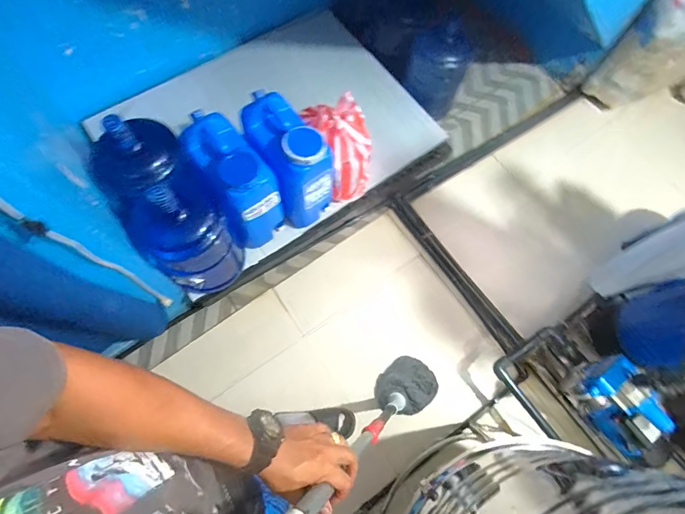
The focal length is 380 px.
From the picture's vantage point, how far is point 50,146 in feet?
3.432

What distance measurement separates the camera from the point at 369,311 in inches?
63.99

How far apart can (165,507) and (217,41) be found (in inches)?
72.36

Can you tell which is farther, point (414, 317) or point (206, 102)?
point (206, 102)

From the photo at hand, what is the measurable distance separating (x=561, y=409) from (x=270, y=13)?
79.12 inches

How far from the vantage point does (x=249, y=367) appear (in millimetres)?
1529

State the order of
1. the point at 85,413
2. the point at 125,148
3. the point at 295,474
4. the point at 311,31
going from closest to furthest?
the point at 85,413, the point at 295,474, the point at 125,148, the point at 311,31

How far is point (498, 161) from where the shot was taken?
6.040 feet

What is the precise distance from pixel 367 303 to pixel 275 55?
1249 millimetres

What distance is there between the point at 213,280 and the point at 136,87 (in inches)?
39.27

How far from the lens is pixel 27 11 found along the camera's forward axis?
120.6 cm

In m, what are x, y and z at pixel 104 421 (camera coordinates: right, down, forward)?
(-0.233, 0.161, 0.376)

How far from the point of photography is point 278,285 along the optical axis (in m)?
1.611

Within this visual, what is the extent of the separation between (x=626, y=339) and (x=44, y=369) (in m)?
1.679

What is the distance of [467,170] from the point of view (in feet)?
5.988

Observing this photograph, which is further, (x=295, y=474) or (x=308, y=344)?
(x=308, y=344)

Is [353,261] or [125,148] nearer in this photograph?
[125,148]

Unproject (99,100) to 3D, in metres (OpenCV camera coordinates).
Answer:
(-1.034, -0.665, 1.631)

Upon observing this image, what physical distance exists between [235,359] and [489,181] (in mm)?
1417

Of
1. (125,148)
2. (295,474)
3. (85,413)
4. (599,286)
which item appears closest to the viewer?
(85,413)

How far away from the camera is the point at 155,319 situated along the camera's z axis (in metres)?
1.384

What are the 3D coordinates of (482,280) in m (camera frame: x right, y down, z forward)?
(0.640, 0.106, 1.759)

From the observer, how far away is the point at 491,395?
5.029 ft
